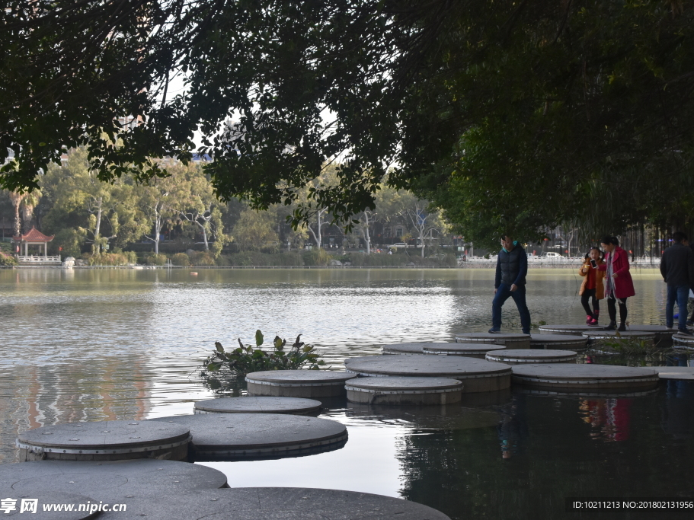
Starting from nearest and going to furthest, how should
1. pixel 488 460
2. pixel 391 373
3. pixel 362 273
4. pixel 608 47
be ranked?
pixel 488 460 < pixel 608 47 < pixel 391 373 < pixel 362 273

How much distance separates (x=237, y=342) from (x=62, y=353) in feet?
9.42

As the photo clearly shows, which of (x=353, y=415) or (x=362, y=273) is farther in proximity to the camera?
(x=362, y=273)

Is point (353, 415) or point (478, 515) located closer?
point (478, 515)

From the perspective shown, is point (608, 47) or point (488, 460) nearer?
point (488, 460)

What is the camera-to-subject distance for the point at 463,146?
16429 mm

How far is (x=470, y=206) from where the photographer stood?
10484mm

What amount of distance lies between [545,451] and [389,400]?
2.25 meters

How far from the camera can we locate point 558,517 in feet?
14.2

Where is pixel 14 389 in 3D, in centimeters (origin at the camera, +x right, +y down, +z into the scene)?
(-362, 141, 898)

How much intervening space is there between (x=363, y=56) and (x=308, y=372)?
3.51m

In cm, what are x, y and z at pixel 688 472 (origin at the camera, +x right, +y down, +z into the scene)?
(212, 132, 509)

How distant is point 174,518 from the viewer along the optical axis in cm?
399

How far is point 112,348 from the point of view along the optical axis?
13409mm

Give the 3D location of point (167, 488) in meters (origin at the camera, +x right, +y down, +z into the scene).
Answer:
(-0.98, 1.25, 4.52)

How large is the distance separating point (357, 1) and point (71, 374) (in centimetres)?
570

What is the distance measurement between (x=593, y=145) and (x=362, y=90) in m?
2.76

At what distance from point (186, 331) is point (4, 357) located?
186 inches

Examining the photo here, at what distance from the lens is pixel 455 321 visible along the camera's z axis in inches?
746

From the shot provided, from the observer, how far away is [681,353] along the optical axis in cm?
1186

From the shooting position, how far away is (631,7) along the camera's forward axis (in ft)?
23.5

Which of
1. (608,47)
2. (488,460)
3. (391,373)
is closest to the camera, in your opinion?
(488,460)

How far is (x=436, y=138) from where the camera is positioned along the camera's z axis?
9.29m
